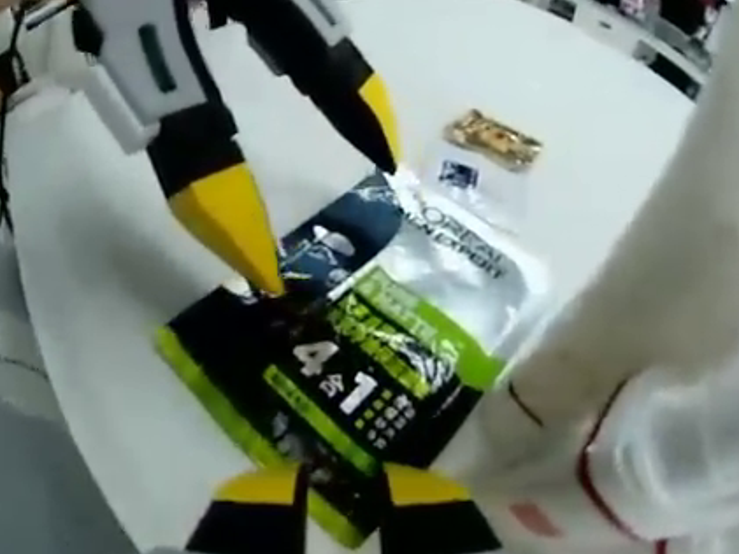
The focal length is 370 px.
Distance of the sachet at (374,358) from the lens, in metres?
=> 0.143 m
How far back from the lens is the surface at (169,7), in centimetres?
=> 7.8 cm
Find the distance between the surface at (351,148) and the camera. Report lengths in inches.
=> 8.9 in
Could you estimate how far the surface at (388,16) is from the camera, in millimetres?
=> 432 mm
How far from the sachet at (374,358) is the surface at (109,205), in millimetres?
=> 183 mm
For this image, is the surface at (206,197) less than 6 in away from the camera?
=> yep
